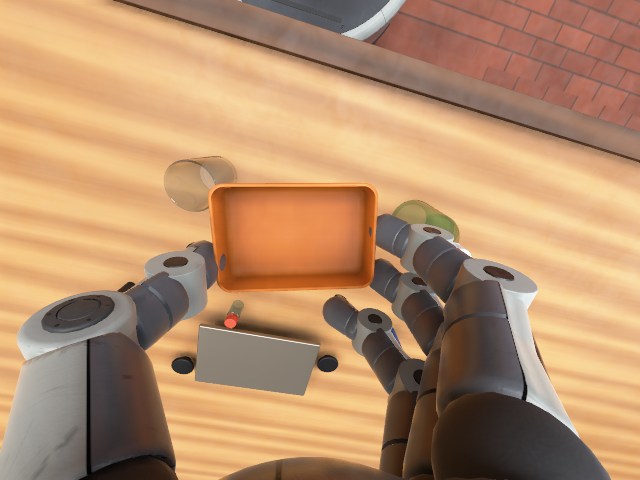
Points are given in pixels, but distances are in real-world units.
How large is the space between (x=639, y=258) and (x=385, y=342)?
565 millimetres

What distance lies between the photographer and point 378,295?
0.423 meters

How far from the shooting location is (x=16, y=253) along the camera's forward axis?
14.68 inches

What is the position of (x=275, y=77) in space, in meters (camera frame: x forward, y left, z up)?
(0.295, 0.053, 0.193)

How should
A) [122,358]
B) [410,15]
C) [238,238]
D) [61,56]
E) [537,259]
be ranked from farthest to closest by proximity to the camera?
[410,15] → [537,259] → [61,56] → [238,238] → [122,358]

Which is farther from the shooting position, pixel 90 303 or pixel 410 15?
pixel 410 15

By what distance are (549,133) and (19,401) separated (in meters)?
0.489

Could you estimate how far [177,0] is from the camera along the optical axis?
0.256 metres

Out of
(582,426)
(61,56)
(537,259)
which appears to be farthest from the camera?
(582,426)

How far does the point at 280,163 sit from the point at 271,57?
0.387 feet

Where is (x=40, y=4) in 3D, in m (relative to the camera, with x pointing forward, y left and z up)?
(0.263, 0.296, 0.249)

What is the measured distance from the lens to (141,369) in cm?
7.3

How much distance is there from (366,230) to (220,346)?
1.205ft

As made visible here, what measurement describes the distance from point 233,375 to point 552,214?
57.8cm

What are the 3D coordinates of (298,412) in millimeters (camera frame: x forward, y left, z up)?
(538, 47, -374)

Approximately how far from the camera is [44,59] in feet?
0.923

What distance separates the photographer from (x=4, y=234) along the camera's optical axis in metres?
0.361

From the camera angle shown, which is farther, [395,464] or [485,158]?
[485,158]

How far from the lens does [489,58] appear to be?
901mm

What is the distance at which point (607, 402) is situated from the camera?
1.827ft

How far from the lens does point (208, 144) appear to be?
1.055 feet

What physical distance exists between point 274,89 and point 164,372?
1.747ft
